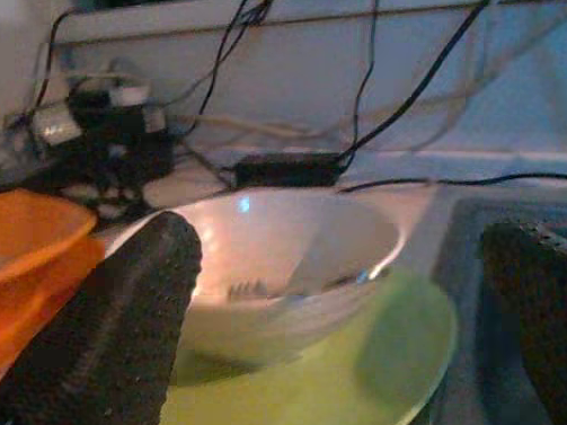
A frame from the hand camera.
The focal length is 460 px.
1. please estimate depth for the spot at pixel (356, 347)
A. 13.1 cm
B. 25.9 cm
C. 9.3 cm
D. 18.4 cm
B
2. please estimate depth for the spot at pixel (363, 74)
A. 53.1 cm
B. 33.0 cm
A
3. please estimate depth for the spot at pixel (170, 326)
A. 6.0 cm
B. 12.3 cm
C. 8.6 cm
C
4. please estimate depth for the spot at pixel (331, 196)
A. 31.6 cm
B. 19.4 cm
A
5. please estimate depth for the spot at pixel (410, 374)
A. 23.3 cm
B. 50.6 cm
A
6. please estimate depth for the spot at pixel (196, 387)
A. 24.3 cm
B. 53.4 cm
A
